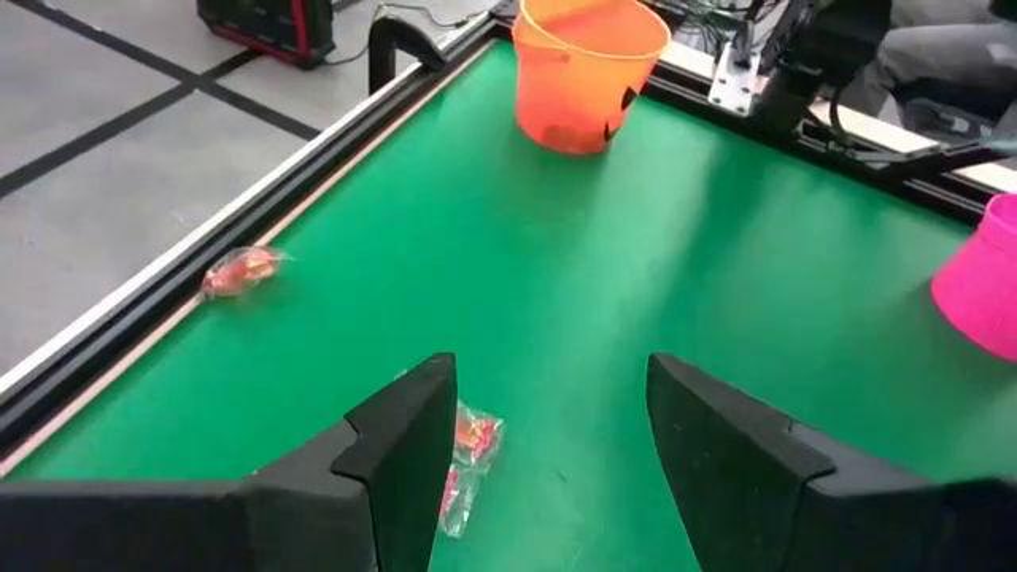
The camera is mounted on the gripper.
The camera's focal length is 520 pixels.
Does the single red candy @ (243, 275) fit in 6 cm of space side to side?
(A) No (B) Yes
B
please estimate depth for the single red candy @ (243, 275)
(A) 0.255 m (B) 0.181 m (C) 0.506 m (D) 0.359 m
D
